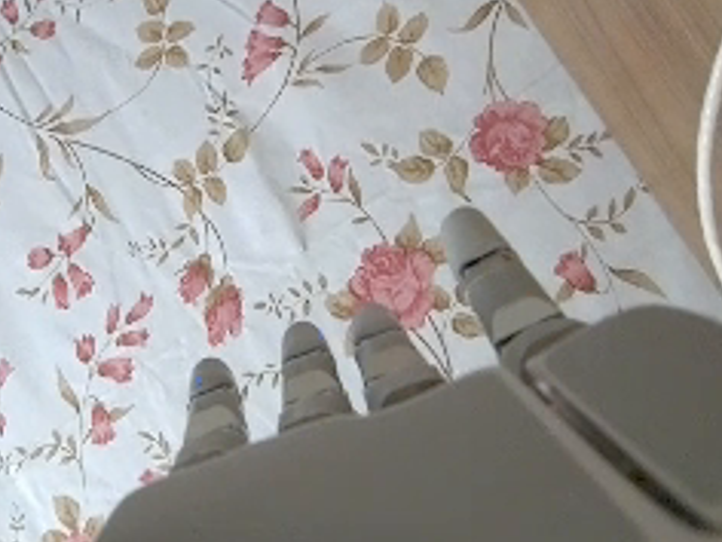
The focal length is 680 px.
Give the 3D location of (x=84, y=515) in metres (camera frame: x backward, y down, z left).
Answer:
(-0.458, 0.161, 0.198)

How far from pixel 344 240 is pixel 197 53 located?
17.3 cm

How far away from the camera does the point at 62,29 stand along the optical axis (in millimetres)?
506

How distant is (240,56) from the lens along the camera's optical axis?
49.3 centimetres

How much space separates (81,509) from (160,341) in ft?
0.407

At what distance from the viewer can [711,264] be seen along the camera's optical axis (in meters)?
0.459

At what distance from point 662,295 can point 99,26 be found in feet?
1.415

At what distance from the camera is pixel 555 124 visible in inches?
18.89

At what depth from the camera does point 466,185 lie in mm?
477

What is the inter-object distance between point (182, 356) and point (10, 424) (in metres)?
0.143

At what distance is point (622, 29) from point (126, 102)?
1.078 feet

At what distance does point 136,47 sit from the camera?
19.66 inches

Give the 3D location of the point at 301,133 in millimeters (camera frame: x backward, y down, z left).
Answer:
(-484, -90, 46)

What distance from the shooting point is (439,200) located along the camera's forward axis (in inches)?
18.75

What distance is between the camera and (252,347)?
468mm

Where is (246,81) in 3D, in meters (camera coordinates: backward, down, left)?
(-0.491, -0.129, 0.087)

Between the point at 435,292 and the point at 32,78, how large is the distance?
348 mm

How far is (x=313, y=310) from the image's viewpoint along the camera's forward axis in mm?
470
